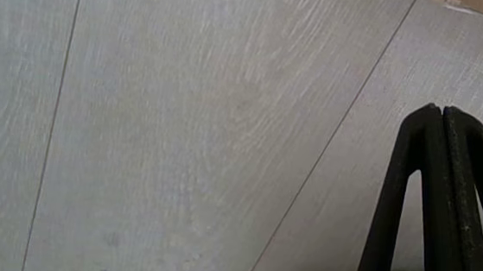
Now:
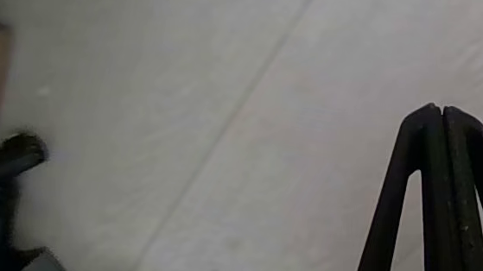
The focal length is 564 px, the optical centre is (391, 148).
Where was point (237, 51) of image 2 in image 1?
[29, 37]
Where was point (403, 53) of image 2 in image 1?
[209, 1]
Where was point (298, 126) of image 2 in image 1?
[129, 104]
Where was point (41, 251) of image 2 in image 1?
out of view
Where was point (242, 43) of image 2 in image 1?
[31, 28]
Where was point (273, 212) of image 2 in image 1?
[139, 198]
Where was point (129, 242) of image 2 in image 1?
[1, 264]
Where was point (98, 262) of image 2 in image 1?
out of view
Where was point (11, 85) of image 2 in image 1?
out of view
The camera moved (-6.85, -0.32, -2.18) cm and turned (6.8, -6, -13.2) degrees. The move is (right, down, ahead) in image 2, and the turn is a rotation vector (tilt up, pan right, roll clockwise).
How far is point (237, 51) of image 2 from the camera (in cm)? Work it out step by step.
Same point in image 1: (29, 37)
Lens distortion: small
With the camera's turn undone = (29, 37) rotated by (-6.8, 6, 13.2) degrees = (138, 42)
Shift in x = 138 - 237 = -99 px
Pixels from centre = 138 - 391 = -253 px
Depth = (focal length × move right - pixels from centre × move ahead) / shift = (564 × (-6.85) - (-253) × (-2.18)) / (-99) = (-3863.4 - 551.54) / (-99) = -4414.94 / (-99) = 44.6 cm
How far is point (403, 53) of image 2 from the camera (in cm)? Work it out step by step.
Same point in image 1: (209, 1)
Lens distortion: small
With the camera's turn undone = (209, 1) rotated by (-6.8, 6, 13.2) degrees = (304, 44)
Shift in x = 304 - 403 = -99 px
Pixels from centre = 304 - 391 = -87 px
Depth = (focal length × move right - pixels from centre × move ahead) / shift = (564 × (-6.85) - (-87) × (-2.18)) / (-99) = (-3863.4 - 189.66) / (-99) = -4053.06 / (-99) = 40.9 cm
